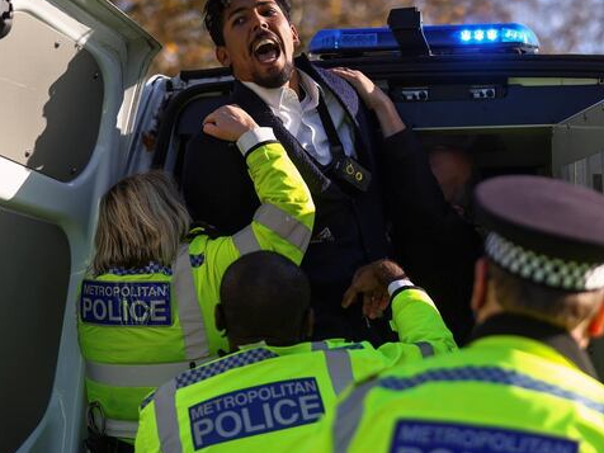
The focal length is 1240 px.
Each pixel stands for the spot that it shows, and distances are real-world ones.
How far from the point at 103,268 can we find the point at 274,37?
1020 millimetres

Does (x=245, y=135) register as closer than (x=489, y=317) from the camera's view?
No

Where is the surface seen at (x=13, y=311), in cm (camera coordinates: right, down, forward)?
(-81, 24, 355)

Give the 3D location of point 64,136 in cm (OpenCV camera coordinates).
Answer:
(-72, -27, 380)

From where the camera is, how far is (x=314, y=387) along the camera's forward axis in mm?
2719

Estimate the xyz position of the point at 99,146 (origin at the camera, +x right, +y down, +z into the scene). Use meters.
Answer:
(-0.64, -0.26, 4.02)

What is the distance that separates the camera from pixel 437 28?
4.66m

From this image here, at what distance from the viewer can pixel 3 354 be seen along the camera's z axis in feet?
11.5

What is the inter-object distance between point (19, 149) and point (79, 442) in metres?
0.89

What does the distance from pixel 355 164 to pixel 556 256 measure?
7.43 feet

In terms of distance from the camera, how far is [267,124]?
13.3 ft

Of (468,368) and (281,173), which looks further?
(281,173)

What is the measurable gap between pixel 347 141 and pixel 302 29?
45.6 feet

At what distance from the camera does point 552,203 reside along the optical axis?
192 centimetres

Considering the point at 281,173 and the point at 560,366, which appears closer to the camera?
the point at 560,366

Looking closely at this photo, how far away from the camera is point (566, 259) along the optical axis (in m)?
1.89

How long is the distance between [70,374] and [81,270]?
0.32 meters

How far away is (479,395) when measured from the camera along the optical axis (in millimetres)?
1841

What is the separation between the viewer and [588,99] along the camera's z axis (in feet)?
13.9

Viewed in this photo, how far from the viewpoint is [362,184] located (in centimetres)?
412

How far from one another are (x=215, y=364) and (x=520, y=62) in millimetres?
1936
